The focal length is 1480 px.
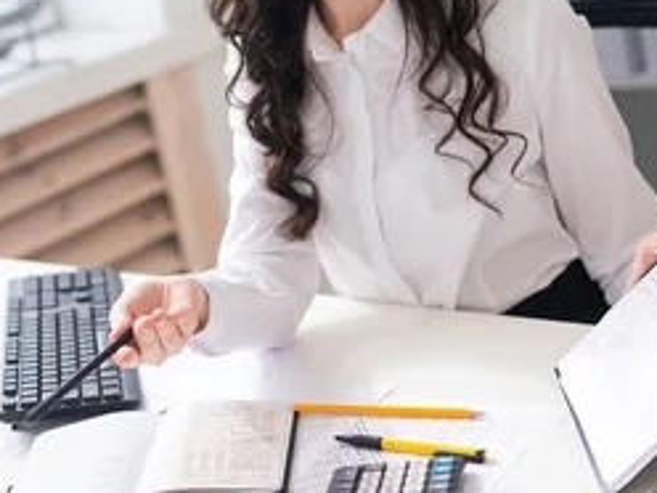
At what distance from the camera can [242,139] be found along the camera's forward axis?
1670 mm

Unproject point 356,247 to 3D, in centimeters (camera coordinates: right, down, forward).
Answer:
(3, 0, 166)

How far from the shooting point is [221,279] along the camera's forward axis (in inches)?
59.3

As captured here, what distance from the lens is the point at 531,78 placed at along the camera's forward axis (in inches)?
62.6

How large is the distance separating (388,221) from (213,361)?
0.91 ft

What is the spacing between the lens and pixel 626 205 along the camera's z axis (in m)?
1.58

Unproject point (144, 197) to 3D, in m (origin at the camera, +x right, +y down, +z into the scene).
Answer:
(-0.38, -0.10, 3.03)

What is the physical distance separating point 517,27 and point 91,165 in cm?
148

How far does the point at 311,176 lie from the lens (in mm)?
1656

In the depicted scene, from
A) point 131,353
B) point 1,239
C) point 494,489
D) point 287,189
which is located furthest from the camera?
point 1,239

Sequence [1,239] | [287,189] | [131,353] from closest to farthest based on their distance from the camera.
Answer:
[131,353]
[287,189]
[1,239]

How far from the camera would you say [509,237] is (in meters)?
1.63

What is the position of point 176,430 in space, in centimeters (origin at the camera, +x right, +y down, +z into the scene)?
(-13, 16, 126)

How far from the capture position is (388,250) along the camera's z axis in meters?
1.65

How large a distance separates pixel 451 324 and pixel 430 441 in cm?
27

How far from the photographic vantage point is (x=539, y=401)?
1.27 metres

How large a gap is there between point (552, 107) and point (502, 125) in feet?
0.18

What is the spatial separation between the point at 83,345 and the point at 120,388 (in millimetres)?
133

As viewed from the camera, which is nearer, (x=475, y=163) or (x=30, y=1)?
(x=475, y=163)

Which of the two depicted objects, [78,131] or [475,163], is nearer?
[475,163]

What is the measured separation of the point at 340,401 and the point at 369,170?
0.37m

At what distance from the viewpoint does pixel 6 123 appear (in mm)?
2692

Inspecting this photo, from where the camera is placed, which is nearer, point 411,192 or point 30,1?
point 411,192
